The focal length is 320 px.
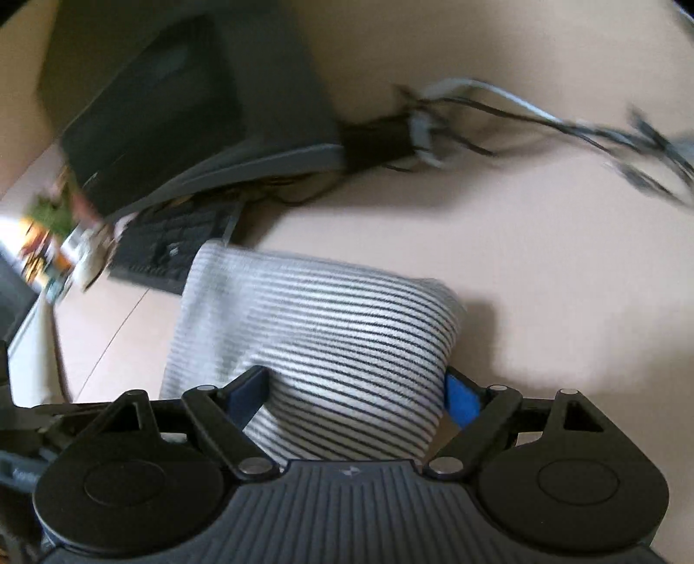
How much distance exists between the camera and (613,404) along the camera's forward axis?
4.70 inches

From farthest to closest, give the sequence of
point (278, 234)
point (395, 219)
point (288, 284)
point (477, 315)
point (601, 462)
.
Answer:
point (278, 234), point (395, 219), point (477, 315), point (288, 284), point (601, 462)

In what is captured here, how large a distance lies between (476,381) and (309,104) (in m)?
0.185

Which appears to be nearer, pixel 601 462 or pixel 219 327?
pixel 601 462

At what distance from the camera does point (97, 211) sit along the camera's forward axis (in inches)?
20.33

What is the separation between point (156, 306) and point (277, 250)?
191 mm

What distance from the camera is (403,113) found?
0.335 m

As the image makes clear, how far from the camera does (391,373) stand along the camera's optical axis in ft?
0.398

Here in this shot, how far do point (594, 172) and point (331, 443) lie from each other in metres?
0.303

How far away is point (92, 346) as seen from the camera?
1.307ft

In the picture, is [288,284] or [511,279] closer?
[288,284]

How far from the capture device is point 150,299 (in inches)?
15.39

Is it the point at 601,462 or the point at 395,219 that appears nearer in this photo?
the point at 601,462

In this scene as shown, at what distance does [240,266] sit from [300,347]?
0.216ft

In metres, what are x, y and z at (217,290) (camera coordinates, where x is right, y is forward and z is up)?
(-0.073, 0.166, 0.004)

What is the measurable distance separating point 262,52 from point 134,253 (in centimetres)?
42.3

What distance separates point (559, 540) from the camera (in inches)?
1.24

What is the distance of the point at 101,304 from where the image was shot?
0.492 m

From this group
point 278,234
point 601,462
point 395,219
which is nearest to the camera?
point 601,462

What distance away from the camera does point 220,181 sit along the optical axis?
10.62 inches

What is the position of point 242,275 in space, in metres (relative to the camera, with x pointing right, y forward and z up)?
(-0.058, 0.164, 0.012)

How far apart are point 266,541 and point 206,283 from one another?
157 mm

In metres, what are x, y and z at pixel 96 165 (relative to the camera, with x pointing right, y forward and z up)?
(-0.415, 0.373, 0.216)
